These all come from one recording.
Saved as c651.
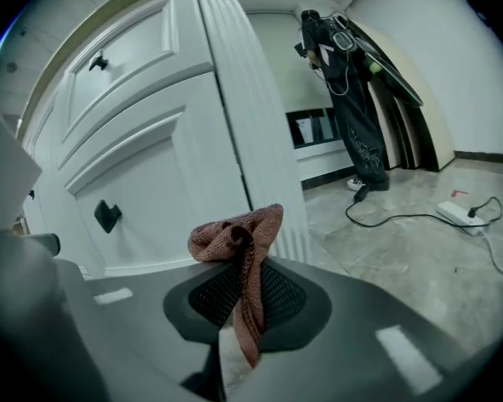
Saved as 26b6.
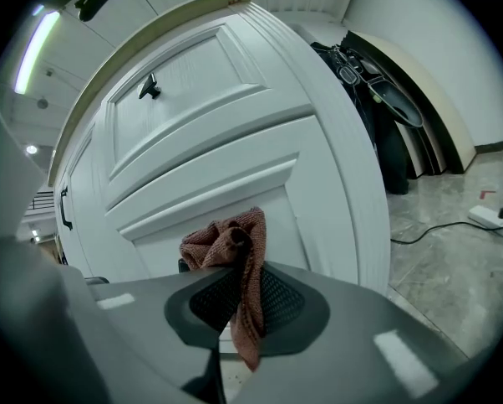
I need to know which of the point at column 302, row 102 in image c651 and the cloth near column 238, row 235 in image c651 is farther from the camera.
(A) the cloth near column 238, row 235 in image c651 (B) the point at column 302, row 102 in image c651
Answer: B
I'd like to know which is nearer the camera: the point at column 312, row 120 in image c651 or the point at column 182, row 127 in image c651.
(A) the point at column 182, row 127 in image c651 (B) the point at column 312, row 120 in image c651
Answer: A
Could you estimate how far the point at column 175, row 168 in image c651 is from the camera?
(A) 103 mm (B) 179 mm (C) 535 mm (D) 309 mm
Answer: A
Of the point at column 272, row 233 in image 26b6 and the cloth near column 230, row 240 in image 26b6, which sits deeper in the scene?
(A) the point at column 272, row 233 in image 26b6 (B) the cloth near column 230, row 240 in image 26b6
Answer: A
